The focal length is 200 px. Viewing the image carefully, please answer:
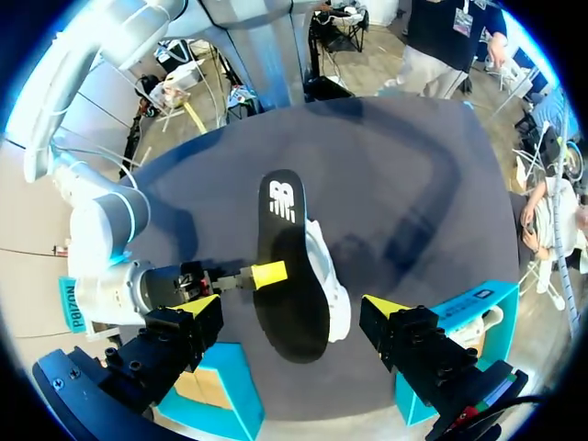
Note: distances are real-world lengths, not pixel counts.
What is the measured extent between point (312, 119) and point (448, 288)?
60.4 cm

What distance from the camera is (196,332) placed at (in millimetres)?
67

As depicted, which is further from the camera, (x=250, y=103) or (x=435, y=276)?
(x=250, y=103)

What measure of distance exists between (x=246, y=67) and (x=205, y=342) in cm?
89.9

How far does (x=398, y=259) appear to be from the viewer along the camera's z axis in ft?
1.358

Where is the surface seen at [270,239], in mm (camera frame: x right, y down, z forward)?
(-26, 17, 229)

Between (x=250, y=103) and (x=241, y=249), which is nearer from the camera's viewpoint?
(x=241, y=249)

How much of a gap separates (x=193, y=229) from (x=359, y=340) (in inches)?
21.03

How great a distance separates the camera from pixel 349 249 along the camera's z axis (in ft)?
1.428

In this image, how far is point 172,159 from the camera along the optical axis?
1.813 ft

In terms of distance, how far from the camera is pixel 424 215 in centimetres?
41.6

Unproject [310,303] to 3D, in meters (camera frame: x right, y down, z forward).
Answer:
(0.022, 0.093, 0.217)

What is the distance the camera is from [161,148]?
60.50 inches

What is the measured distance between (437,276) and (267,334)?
1.455ft

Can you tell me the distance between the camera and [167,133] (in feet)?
5.109

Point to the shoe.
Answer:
(333, 285)

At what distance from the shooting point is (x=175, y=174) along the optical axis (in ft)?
1.772

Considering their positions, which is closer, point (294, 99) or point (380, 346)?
point (380, 346)

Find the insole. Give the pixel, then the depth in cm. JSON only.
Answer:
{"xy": [288, 265], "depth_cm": 22.3}
